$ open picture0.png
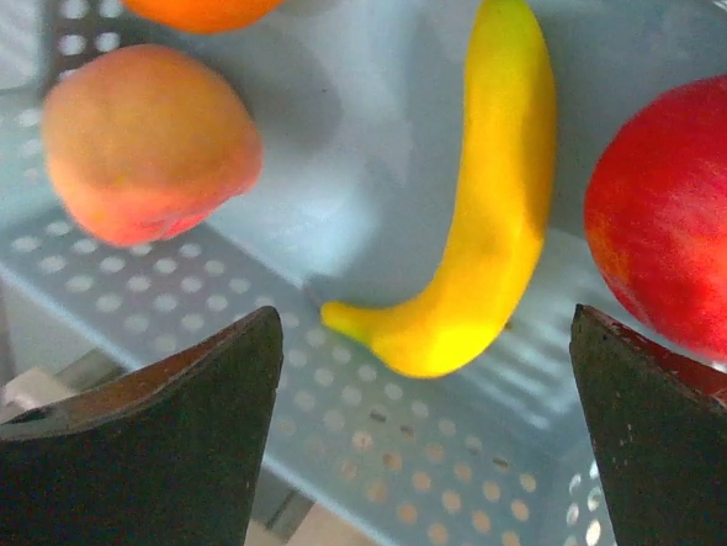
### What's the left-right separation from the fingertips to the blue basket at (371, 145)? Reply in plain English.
Just about 2.3 centimetres left.

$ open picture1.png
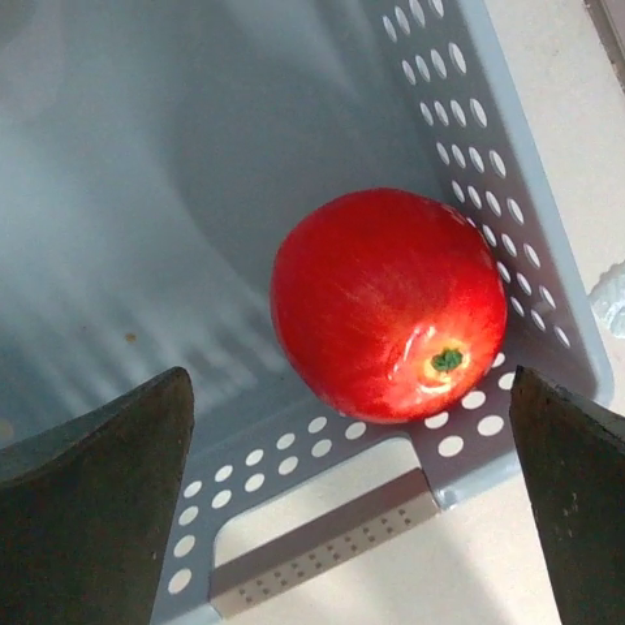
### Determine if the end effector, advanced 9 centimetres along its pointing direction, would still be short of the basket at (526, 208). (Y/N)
N

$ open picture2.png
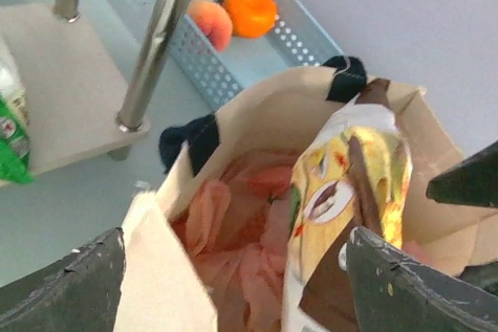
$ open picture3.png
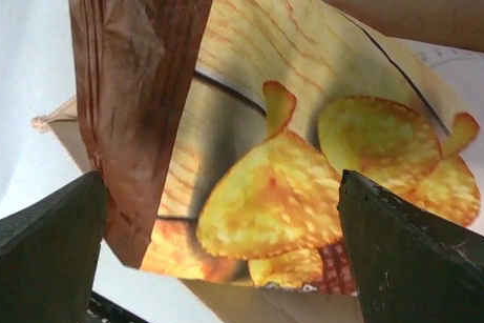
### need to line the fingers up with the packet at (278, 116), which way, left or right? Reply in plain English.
Confirmed: right.

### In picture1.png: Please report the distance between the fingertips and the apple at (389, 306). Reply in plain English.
The fingertips are 2.8 centimetres from the apple at (389, 306).

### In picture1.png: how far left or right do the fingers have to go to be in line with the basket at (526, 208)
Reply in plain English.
4.8 centimetres right, more or less.

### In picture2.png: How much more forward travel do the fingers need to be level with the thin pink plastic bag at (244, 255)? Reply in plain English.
About 12.6 centimetres, forward only.

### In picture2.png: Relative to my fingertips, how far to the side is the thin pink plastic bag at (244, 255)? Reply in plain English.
Looks like 0.7 centimetres right.

